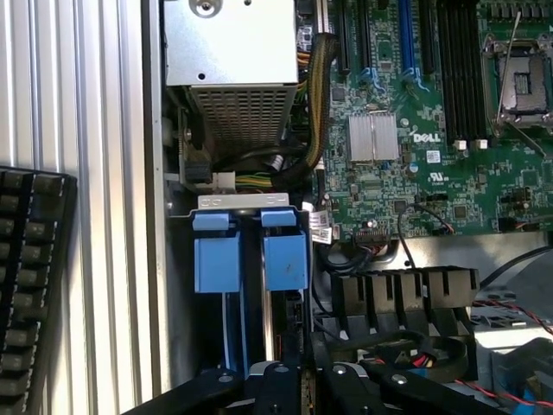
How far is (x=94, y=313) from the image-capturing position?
30.9cm

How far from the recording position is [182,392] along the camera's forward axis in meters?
0.096

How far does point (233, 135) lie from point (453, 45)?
0.237 meters

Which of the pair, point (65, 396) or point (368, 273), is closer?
point (368, 273)

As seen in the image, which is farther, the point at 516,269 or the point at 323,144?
the point at 516,269

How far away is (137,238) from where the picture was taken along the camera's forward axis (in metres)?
0.316

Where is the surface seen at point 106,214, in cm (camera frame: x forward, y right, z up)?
(31.4, -15.7, -0.3)

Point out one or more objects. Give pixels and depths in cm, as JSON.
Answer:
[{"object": "disk", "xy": [270, 327], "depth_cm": 17.1}, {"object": "silver power supply box", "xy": [232, 60], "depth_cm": 15.8}, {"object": "black keyboard", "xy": [30, 285], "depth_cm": 27.3}]

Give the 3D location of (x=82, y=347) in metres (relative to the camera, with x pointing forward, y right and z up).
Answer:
(0.305, -0.176, -0.124)

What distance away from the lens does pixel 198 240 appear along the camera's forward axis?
6.32 inches

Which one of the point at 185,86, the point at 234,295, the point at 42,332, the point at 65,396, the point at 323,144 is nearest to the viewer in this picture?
the point at 185,86

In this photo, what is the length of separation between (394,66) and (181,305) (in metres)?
0.283

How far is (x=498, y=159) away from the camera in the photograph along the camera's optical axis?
31.9 cm

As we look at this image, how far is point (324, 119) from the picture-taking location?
23.0 centimetres

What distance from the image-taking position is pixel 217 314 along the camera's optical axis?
0.192m

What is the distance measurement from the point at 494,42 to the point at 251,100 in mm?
282

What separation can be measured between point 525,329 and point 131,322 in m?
0.316

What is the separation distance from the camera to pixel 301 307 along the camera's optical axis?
0.170 metres
